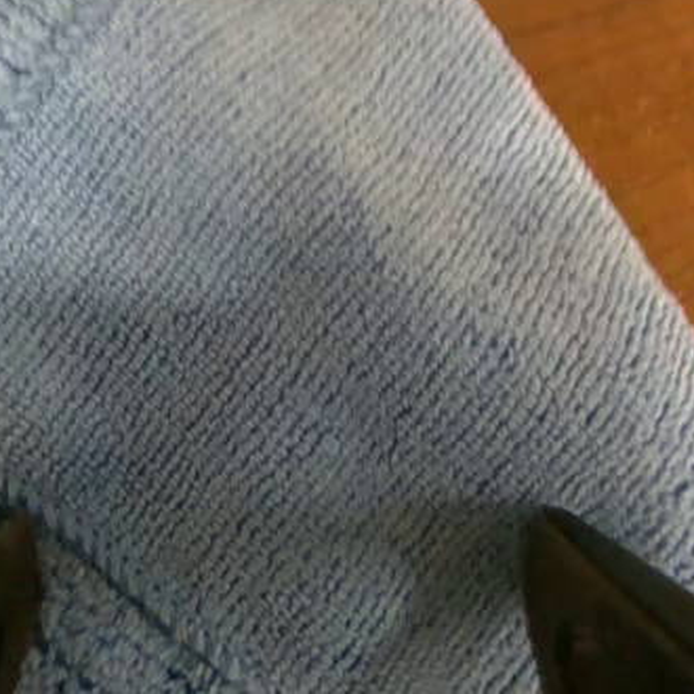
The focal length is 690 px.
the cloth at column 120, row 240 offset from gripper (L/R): 22 millimeters left
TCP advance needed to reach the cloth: 22 millimeters
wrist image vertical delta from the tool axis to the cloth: 39 millimeters up
